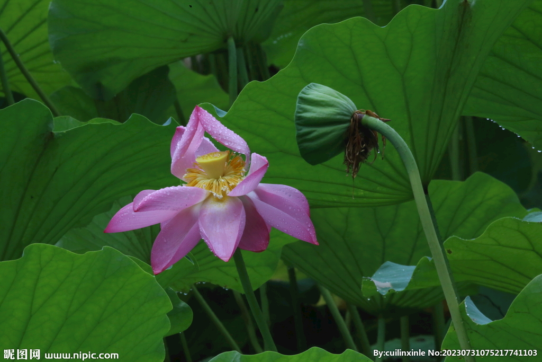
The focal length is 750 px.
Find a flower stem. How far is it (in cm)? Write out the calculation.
Pixel: (253, 302)
Edges: (235, 250), (273, 351)
Size in the image = sqrt((273 - 235)^2 + (351 - 250)^2) = 108 px
Real size ≈ 10.4 cm
Distance from the camera = focal length * real size / size in the image = 750 * 10.4 / 108 = 72.2 cm
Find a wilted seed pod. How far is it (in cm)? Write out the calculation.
Pixel: (332, 127)
Edges: (297, 96), (376, 157)
Size in the image = sqrt((376 - 297)^2 + (157 - 96)^2) = 100 px
Real size ≈ 9.2 cm
Distance from the camera = focal length * real size / size in the image = 750 * 9.2 / 100 = 69.0 cm
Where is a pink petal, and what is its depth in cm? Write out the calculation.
Pixel: (171, 199)
Edges: (134, 204), (209, 193)
Size in the image = sqrt((209 - 134)^2 + (204 - 193)^2) = 76 px
Real size ≈ 6.8 cm
Distance from the camera = focal length * real size / size in the image = 750 * 6.8 / 76 = 67.1 cm
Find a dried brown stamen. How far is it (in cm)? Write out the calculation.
Pixel: (360, 141)
Edges: (352, 177), (368, 110)
Size in the image = sqrt((368 - 352)^2 + (177 - 110)^2) = 69 px
Real size ≈ 6.4 cm
Distance from the camera = focal length * real size / size in the image = 750 * 6.4 / 69 = 69.6 cm
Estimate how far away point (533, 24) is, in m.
0.96
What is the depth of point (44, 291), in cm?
73.2
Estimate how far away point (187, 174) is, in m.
0.73
